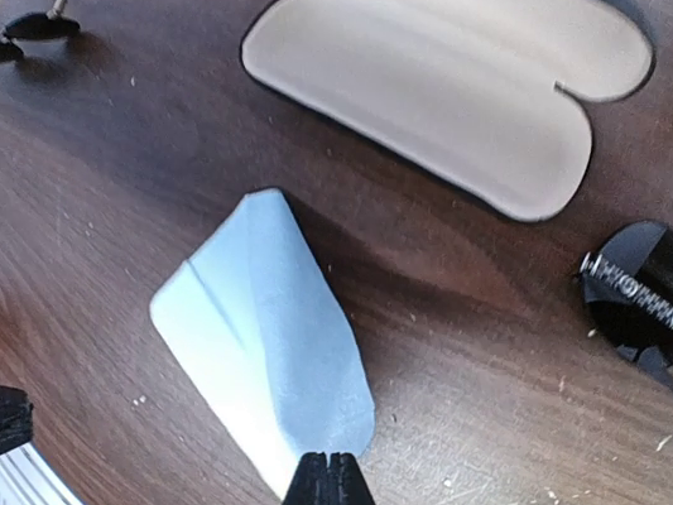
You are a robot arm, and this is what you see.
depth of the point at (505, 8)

13.3 cm.

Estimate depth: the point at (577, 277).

15.5 cm.

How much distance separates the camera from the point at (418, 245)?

17.8 cm.

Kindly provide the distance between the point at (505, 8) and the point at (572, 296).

11.6 cm.

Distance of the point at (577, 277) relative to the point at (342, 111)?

11.7 cm.

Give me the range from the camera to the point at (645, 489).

14.0 cm.

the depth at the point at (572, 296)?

15.8 cm.

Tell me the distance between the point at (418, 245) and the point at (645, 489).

16.0 cm.

